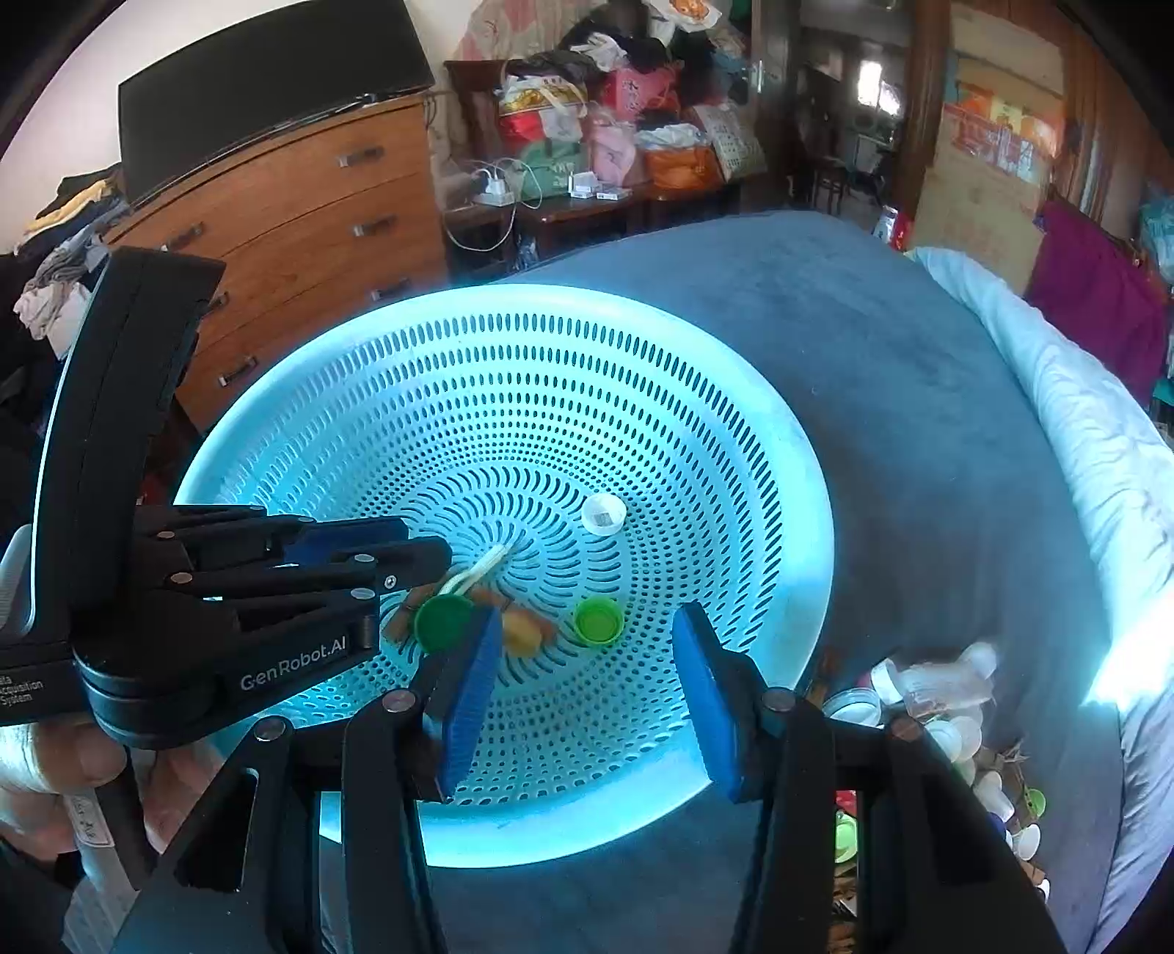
### From what you can see on screen, is the yellow cap located at (523,632) up or down from the big light-blue perforated basket located at (734,412)?
A: up B: down
B

### For horizontal centring in the photo, must the wooden dresser travel left or right?
A: left B: right
B

### Is the light green cap located at (599,621) narrower than a width of 6.1 centimetres?
A: No B: Yes
B

### Ignoring horizontal offset, is the dark green cap located at (442,622) down or up from the big light-blue perforated basket located at (734,412) in the frame?
A: up B: down
B

### which way does the light green cap located at (599,621) move in the image to get to the wooden dresser, up or down?
A: down B: up
B

### If the robot picked up the wooden dresser, would it need to carry it left or right to reach the yellow cap located at (523,632)?
A: left B: right
B

### Given the location of the yellow cap located at (523,632), what camera-frame translation (left/right, up/down, forward/back) would bring the white cap located at (604,514) to it?
A: 4.8 centimetres left, 6.6 centimetres down, 4.6 centimetres back B: 4.8 centimetres left, 6.6 centimetres up, 4.6 centimetres back C: 4.8 centimetres right, 6.6 centimetres up, 4.6 centimetres back D: 4.8 centimetres right, 6.6 centimetres down, 4.6 centimetres back
A

